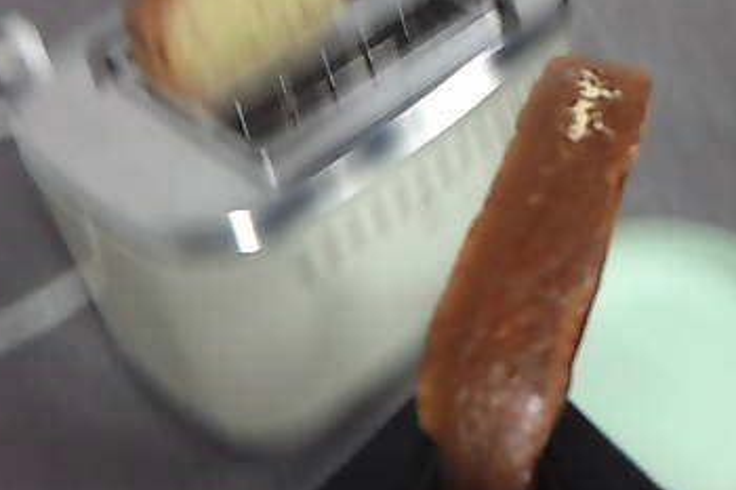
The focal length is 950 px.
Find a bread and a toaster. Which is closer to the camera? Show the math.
Bread: pixel (524, 297), depth ≈ 10.6 cm
Toaster: pixel (284, 234), depth ≈ 36.4 cm
Comparison: 10.6 < 36.4
Closer: bread
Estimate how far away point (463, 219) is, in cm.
47.0
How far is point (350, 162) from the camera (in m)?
0.379
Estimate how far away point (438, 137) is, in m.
0.409
